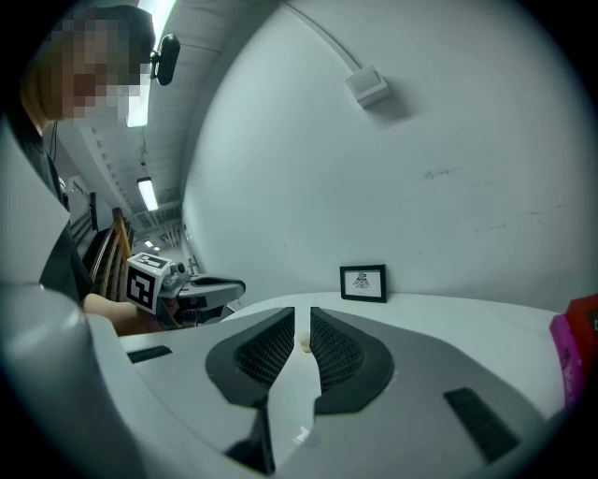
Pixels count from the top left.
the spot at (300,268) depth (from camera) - 62.9 cm.
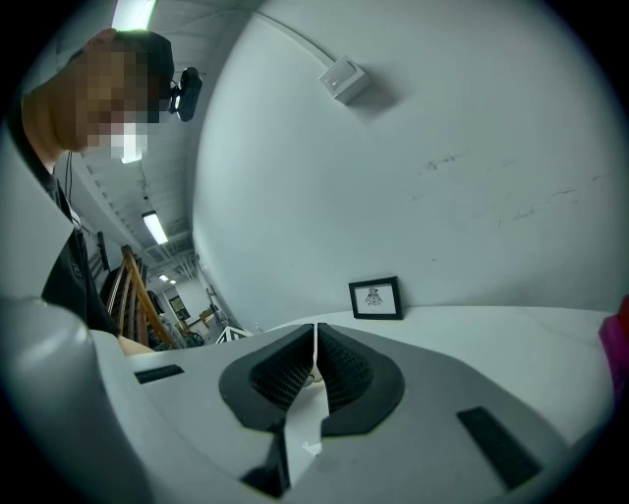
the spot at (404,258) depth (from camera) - 32.9 cm.
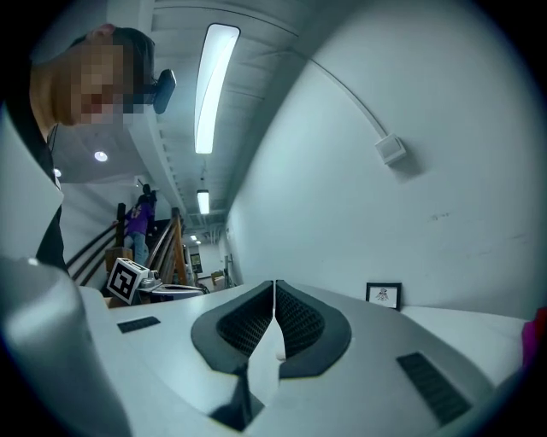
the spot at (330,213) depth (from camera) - 63.8 cm.
